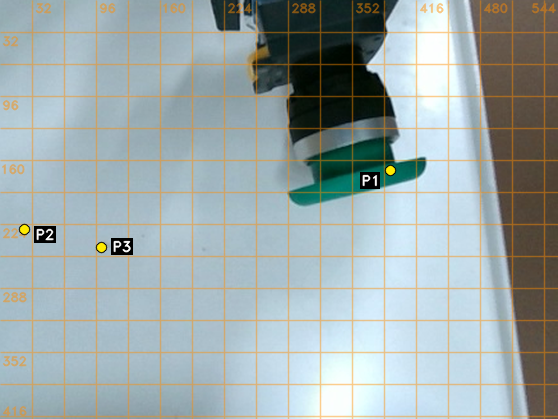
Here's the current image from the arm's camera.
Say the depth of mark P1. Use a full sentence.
Seen from the camera, mark P1 lies at a depth of 133mm.
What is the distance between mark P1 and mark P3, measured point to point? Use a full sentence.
Measured point to point, mark P1 and mark P3 are 150mm apart.
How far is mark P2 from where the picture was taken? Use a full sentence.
From the viewpoint of this photo, mark P2 is 229mm away.
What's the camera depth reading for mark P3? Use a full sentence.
The distance from the camera to mark P3 is 228mm.
